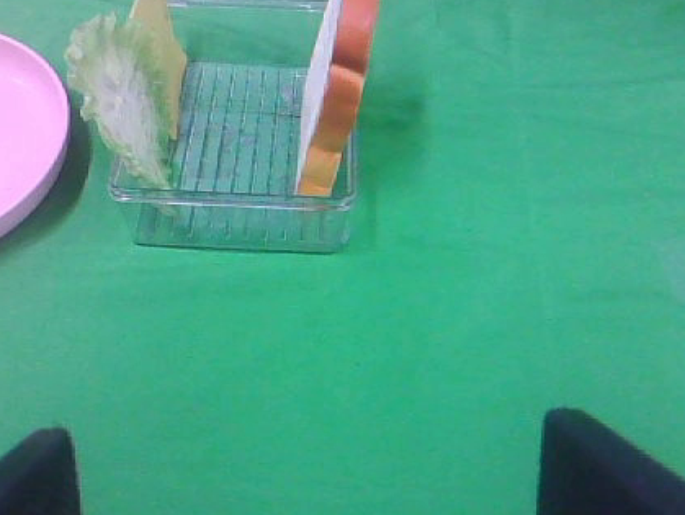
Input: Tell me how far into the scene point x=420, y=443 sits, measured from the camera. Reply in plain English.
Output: The camera is 0.392 m from point x=420, y=443.
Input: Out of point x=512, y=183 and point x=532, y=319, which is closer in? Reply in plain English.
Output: Point x=532, y=319, by the look of it.
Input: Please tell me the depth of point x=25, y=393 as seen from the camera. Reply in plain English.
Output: The depth is 0.394 m.
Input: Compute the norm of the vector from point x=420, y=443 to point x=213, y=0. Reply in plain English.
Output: roughly 0.332 m
